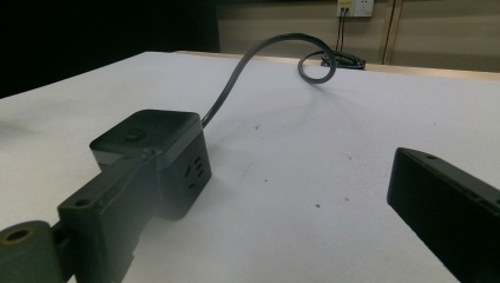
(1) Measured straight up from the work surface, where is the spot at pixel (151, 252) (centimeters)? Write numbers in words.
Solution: Zero centimetres.
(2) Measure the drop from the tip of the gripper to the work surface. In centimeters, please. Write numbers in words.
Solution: Seven centimetres.
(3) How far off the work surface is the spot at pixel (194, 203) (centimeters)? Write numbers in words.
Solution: Zero centimetres.
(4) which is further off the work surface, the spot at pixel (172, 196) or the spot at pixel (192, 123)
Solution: The spot at pixel (192, 123).
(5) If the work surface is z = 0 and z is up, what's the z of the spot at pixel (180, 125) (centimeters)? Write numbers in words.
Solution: Six centimetres.
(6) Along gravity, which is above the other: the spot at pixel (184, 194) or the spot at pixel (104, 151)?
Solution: The spot at pixel (104, 151).
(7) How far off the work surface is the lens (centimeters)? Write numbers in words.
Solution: Fourteen centimetres.
